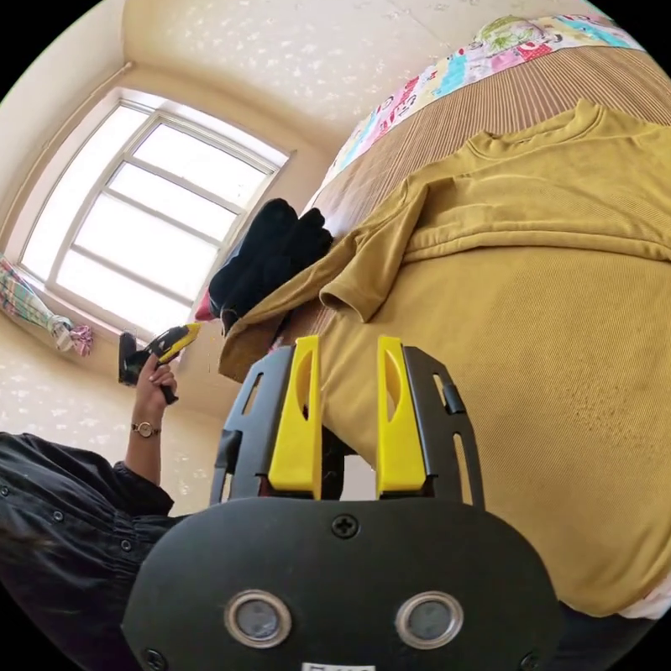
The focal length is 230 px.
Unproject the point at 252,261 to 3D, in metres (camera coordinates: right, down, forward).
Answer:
(-0.218, -0.194, 0.580)

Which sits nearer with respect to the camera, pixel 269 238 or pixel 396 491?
pixel 396 491

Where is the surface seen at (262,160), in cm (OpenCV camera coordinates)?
(-62.9, -149.9, 165.2)

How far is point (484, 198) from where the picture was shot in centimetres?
23.8

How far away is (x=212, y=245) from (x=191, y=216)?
0.333 meters

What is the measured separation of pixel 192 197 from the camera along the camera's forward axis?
1.542m

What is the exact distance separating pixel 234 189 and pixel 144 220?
2.638 feet

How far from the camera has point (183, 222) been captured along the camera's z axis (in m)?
1.545

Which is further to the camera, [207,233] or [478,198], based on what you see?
[207,233]

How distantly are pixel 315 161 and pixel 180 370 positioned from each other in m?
1.996

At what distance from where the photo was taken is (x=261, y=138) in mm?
1486

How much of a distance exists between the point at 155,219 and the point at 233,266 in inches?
65.05

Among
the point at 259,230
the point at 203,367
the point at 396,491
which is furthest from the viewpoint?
the point at 203,367

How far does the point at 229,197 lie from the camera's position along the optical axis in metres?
1.670

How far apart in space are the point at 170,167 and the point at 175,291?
1.107 metres

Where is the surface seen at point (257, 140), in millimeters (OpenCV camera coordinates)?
(-641, -1590, 1483)

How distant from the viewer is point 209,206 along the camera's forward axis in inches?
63.43

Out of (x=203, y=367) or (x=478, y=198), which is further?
(x=203, y=367)

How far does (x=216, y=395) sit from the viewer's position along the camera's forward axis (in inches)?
66.31

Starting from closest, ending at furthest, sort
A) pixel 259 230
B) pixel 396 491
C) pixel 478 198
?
pixel 396 491 < pixel 478 198 < pixel 259 230

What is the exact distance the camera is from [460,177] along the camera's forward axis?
291mm

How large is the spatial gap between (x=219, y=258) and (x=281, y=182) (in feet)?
2.526

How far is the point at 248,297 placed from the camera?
0.585 metres
